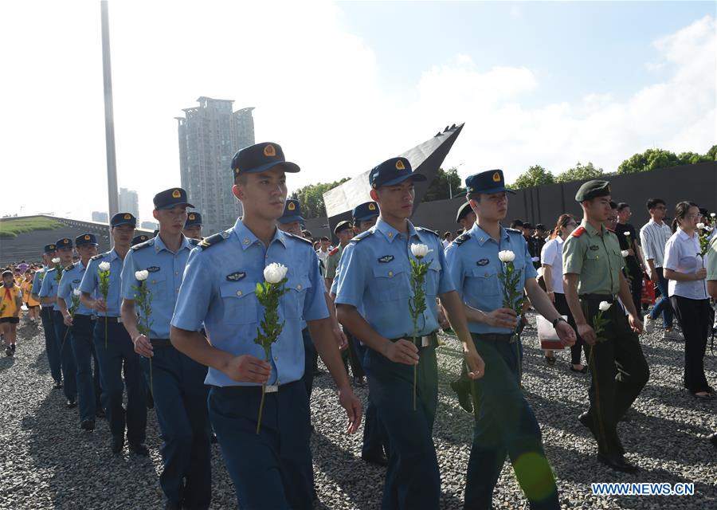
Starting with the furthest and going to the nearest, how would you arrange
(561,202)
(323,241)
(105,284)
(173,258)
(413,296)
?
1. (561,202)
2. (323,241)
3. (105,284)
4. (173,258)
5. (413,296)

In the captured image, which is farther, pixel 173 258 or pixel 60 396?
pixel 60 396

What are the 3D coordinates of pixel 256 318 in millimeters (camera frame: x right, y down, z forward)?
(-490, 303, 2721)

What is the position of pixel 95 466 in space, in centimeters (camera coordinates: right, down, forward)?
(-258, 207, 557)

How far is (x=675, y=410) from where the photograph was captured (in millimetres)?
6000

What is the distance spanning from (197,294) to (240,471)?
2.67ft

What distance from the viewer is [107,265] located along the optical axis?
19.3 feet

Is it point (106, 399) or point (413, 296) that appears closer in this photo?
point (413, 296)

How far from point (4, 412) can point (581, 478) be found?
316 inches

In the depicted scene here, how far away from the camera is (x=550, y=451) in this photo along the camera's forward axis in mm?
5102

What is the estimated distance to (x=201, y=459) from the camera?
4.26 meters

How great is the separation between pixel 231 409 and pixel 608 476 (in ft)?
10.7

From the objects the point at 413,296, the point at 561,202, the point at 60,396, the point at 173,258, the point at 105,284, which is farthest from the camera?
the point at 561,202

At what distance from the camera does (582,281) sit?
16.3 feet

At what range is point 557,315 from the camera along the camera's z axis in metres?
4.05

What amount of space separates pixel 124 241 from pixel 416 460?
474 cm

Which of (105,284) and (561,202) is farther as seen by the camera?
(561,202)

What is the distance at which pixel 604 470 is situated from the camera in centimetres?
454

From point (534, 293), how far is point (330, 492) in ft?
7.37

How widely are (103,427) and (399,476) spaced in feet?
17.3

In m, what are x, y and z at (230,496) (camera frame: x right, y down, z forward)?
(-1.03, 1.95, 4.60)

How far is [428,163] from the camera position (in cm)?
1873

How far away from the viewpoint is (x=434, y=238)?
3.91 m
